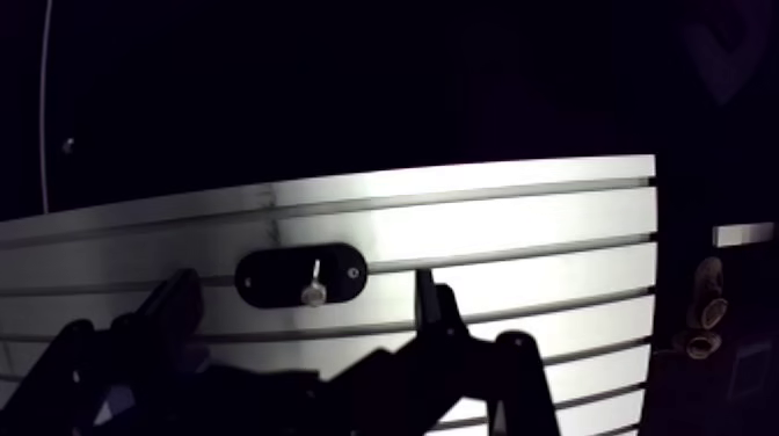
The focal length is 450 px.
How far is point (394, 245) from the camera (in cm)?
34.1
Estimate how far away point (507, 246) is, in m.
0.343
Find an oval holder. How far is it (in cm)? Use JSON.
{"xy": [274, 278], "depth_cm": 32.9}
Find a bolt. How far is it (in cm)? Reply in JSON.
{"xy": [314, 286], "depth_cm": 29.3}
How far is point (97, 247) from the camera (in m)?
0.335
